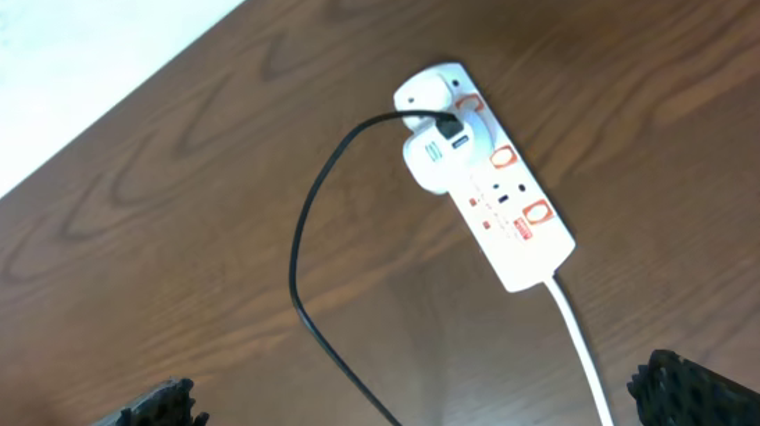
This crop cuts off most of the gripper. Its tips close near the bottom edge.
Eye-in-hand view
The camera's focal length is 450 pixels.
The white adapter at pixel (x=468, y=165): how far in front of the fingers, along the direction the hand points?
0.277 m
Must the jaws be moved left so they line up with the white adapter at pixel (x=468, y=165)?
no
